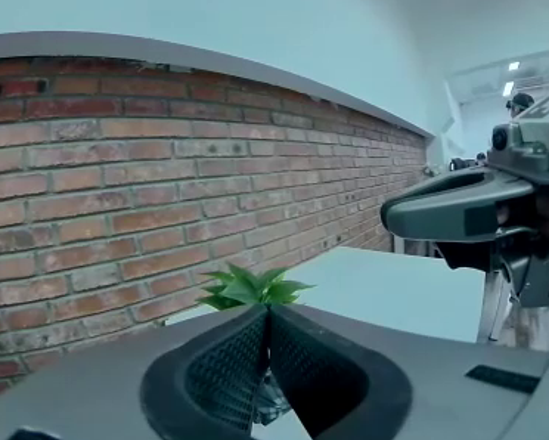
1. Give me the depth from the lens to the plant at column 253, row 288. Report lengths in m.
0.361m.
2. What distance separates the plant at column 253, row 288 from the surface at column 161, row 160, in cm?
42.1cm.
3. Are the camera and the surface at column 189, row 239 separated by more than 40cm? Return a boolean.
True
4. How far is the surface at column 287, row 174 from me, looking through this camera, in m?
0.836m.
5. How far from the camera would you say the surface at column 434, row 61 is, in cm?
197.5cm.
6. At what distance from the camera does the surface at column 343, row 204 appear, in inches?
43.4in.
